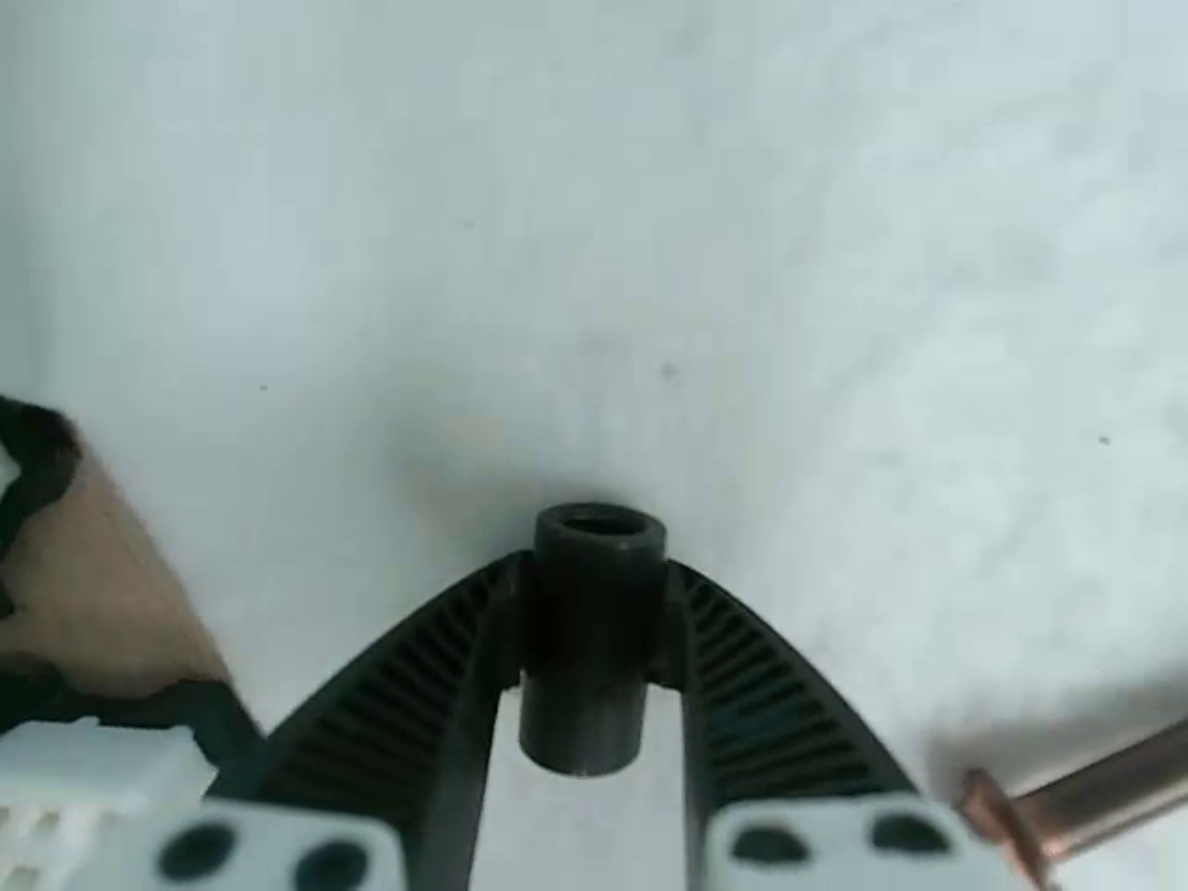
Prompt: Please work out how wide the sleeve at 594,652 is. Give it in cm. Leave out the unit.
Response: 1.9

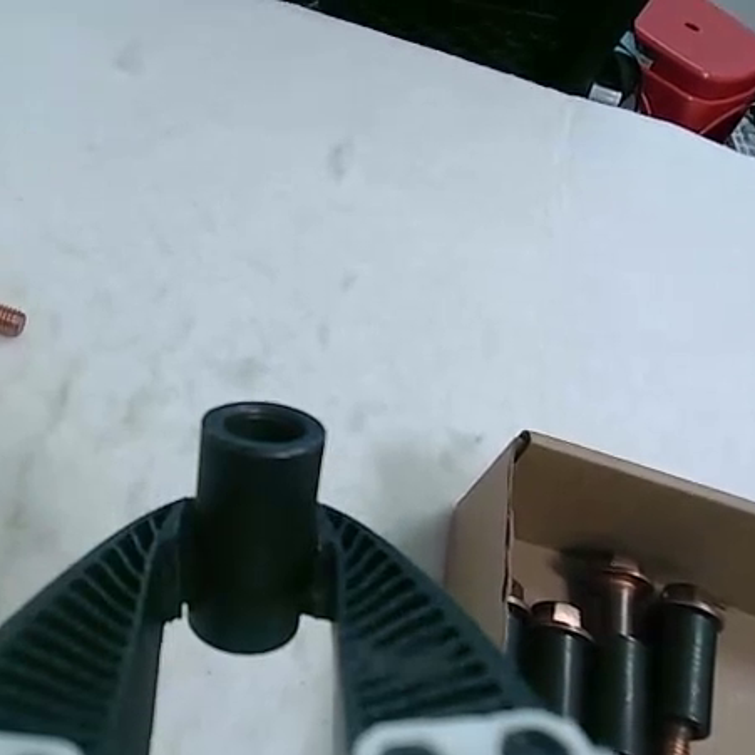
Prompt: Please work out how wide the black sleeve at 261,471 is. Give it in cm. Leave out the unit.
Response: 2.4

